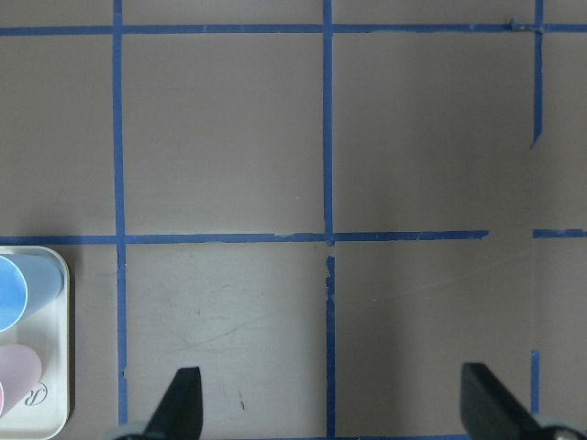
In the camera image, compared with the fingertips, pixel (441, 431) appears lower.
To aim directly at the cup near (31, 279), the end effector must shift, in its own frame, down.
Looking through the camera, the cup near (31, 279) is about 41.5 centimeters away.
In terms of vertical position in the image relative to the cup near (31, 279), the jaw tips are further down.
